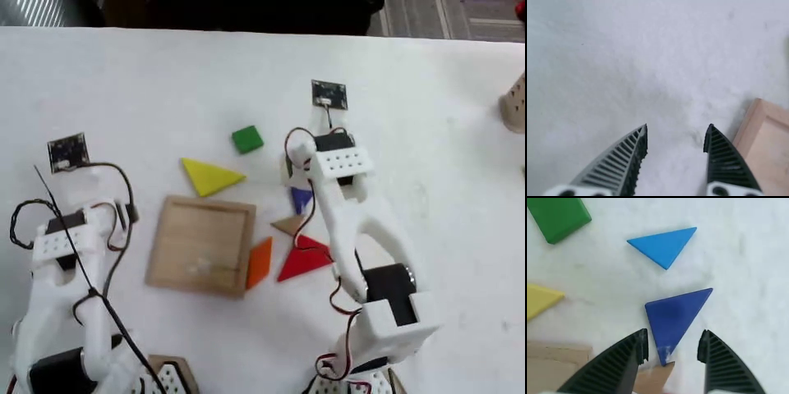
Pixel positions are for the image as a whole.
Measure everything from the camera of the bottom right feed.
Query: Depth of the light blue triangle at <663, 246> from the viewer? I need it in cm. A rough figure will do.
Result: about 16 cm
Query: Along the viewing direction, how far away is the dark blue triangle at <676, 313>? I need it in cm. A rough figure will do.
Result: about 17 cm
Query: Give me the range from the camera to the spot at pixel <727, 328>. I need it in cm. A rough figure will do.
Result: about 17 cm
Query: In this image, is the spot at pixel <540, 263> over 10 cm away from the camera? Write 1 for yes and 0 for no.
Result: 1
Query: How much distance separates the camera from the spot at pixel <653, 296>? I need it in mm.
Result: about 175 mm
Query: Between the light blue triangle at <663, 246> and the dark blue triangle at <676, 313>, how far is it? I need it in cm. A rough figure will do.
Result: about 5 cm
